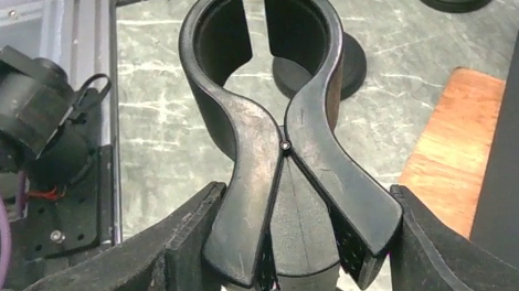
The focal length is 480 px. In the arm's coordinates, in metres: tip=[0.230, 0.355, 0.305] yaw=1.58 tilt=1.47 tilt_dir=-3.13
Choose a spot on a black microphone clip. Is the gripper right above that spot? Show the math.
Black microphone clip: at (260, 171)
Spot straight below the gripper: (309, 195)
Gap right in the image ≈ -0.009 m
Gap up in the image ≈ -0.008 m, after correcting for the viewing angle (in raw pixels, the point is above the landing spot)
Image right, in the arm's axes = (cos(yaw), sin(yaw)) = (cos(1.58), sin(1.58)) = (-0.009, 1.000)
Image up, in the arm's axes = (-sin(yaw), cos(yaw)) = (-1.000, -0.009)
Move = gap right × image right + gap up × image up = -0.009 × (-0.009, 1.000) + (-0.008) × (-1.000, -0.009) = (0.008, -0.009) m
Target = tip + move = (0.230, 0.355) + (0.008, -0.009) = (0.238, 0.346) m
Length of the move = √(0.008² + (-0.009)²) = 0.012 m
Lined up (within 0.02 m)? 0.012 < 0.02, so yes
